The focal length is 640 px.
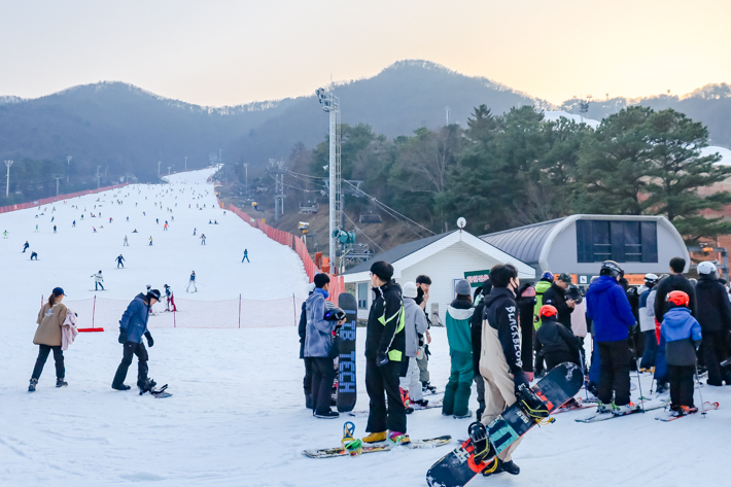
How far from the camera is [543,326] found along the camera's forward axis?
6931 millimetres

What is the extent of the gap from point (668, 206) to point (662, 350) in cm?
3108

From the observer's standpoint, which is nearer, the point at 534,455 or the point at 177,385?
the point at 534,455

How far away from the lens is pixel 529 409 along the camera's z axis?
4856 mm

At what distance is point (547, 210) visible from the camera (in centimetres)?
4754

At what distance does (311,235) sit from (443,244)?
148 feet

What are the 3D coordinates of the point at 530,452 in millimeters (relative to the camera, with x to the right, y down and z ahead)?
(1531, 1935, 5989)

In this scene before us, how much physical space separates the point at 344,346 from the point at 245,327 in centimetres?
1298

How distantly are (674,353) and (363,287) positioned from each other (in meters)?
18.3

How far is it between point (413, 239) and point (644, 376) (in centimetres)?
5042

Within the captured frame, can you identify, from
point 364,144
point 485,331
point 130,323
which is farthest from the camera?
point 364,144

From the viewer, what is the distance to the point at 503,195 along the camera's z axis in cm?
5121

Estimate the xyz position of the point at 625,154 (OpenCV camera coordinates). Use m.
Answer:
(15.62, -5.33, 38.62)

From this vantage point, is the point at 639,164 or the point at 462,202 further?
the point at 462,202

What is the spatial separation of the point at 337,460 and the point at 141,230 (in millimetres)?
59779

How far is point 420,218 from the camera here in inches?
2414

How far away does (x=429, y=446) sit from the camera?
20.3ft

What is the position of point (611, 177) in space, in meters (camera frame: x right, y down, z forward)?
(14.44, -3.89, 37.81)

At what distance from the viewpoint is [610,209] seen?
3816cm

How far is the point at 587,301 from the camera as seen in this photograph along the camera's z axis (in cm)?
736

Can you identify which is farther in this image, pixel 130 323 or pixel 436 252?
pixel 436 252

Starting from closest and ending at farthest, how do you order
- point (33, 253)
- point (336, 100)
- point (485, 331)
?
1. point (485, 331)
2. point (336, 100)
3. point (33, 253)

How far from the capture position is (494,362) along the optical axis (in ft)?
17.2
